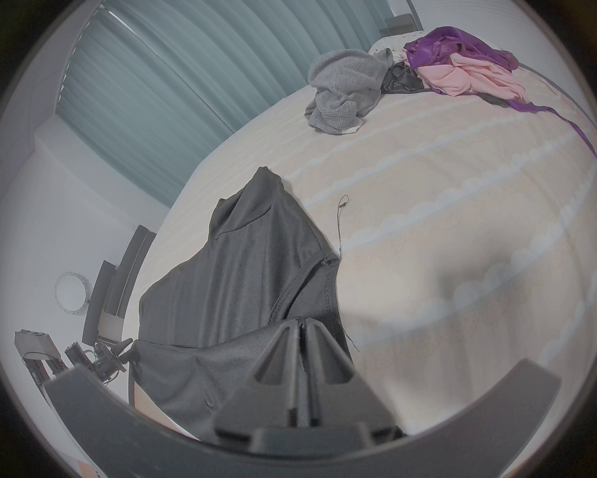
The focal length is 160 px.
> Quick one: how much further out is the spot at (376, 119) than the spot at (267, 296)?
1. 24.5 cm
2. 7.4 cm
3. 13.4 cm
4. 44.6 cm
2
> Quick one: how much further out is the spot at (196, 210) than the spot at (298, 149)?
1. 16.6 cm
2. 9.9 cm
1
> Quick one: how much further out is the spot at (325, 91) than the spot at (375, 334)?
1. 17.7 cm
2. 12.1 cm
2
